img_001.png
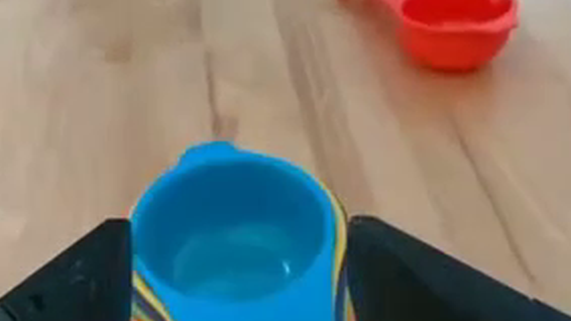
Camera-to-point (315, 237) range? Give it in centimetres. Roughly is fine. 22 centimeters
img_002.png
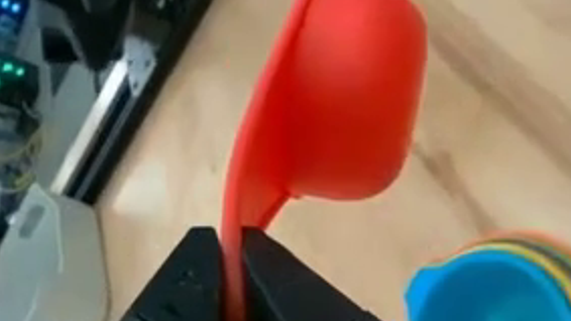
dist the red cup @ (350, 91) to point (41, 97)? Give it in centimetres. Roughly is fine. 497 centimeters
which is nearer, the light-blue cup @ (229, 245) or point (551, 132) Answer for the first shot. the light-blue cup @ (229, 245)
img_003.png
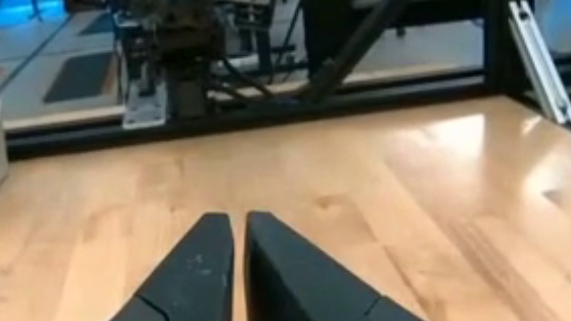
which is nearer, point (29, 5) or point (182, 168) point (182, 168)
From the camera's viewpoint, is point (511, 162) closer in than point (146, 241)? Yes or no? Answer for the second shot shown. yes
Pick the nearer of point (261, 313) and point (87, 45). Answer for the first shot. point (261, 313)
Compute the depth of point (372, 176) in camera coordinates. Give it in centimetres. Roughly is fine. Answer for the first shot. 32 centimeters
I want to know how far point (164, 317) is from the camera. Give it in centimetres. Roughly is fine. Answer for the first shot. 19 centimeters
